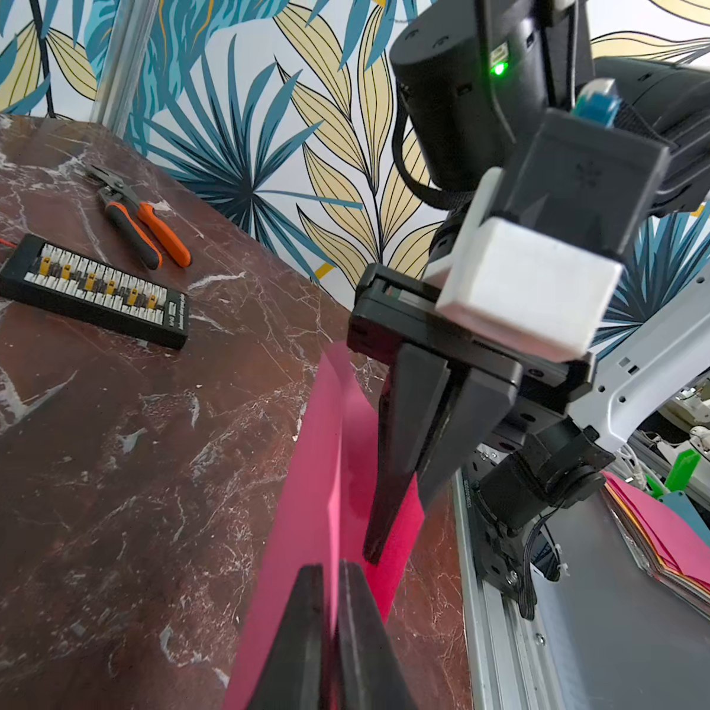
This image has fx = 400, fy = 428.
Query: Checking alignment with the black connector board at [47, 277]: does the arm go left or right?
Result: left
Query: Would the black connector board remain out ahead of the end effector after it moves 7 inches forward?
Result: yes
